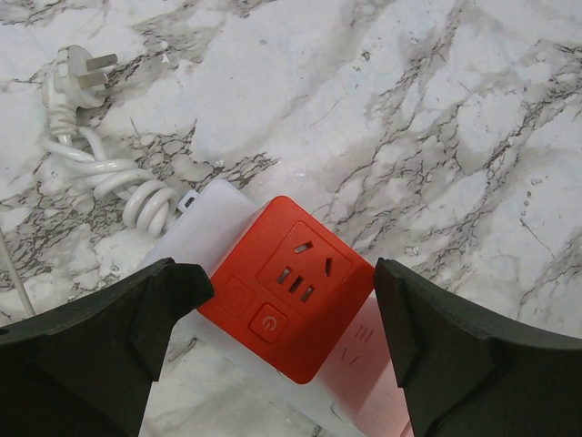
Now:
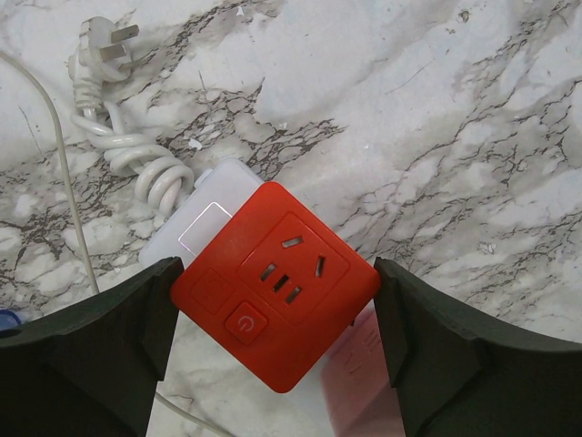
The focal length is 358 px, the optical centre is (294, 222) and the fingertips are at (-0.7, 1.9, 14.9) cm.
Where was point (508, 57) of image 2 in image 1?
[405, 88]
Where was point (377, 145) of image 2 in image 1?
[308, 172]
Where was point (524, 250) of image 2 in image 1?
[441, 248]
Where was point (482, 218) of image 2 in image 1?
[404, 225]
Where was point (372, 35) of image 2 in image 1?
[291, 75]
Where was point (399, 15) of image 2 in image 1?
[312, 57]
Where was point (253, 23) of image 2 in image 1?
[179, 69]
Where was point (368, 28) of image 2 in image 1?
[287, 69]
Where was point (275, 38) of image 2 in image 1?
[203, 82]
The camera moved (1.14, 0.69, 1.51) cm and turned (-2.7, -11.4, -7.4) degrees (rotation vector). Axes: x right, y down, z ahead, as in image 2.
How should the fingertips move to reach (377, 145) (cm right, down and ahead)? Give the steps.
In image 1: (308, 172)
Lens distortion: small
Corrected for the turn = (308, 172) rotated by (2.7, 11.4, 7.4) degrees = (389, 160)
Parallax in y = 160 - 145 = 15 px
Pixels from centre = 160 - 222 = -62 px
Depth = (focal length * move down - pixels from centre * move ahead) / parallax = (358 * 0.69 - (-62) * 1.51) / 15 = (247.02 - (-93.62)) / 15 = 340.64 / 15 = 22.7 cm
Right of the camera = (x - centre x) * depth / focal length = (377 - 294) * 22.7 / 358 = 5.3 cm
Down from the camera = (y - centre y) * depth / focal length = (145 - 222) * 22.7 / 358 = -4.9 cm
Offset = (right, down, depth) - fingertips = (5.3, -4.9, 22.7) - (-0.7, 1.9, 14.9) = (6.0, -6.8, 7.8) cm
Between the fingers? no
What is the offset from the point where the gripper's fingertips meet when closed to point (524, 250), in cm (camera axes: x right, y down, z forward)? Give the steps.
In image 1: (441, 248)
Lens distortion: small
Corrected for the turn = (441, 248) rotated by (2.7, 11.4, 7.4) degrees = (528, 259)
Parallax in y = 259 - 250 = 9 px, too small to triangulate
Depth ≈ 22.2 cm
Right of the camera ≈ 14.5 cm
Down from the camera ≈ 1.8 cm
Offset = (right, down, depth) - fingertips = (14.5, 1.8, 22.2) - (-0.7, 1.9, 14.9) = (15.2, -0.1, 7.3) cm
Between the fingers? no
